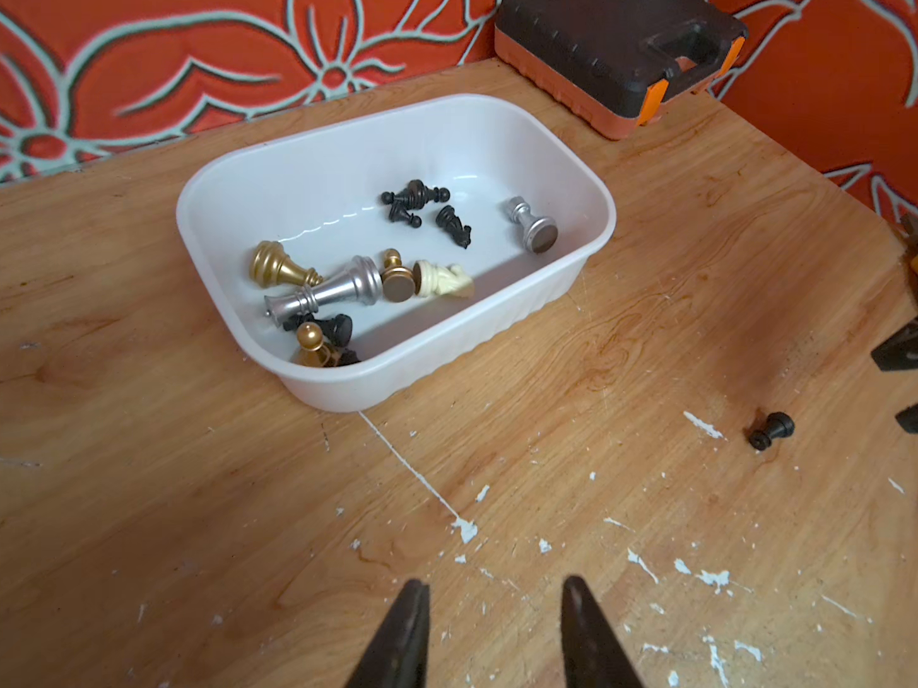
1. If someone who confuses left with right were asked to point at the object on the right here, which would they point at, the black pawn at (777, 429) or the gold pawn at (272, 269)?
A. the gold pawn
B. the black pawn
A
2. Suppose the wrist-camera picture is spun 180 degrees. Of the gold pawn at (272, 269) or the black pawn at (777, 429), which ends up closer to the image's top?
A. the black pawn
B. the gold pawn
A
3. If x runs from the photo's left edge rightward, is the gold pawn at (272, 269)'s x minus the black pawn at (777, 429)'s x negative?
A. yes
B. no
A
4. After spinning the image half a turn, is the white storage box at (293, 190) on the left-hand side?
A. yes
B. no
B
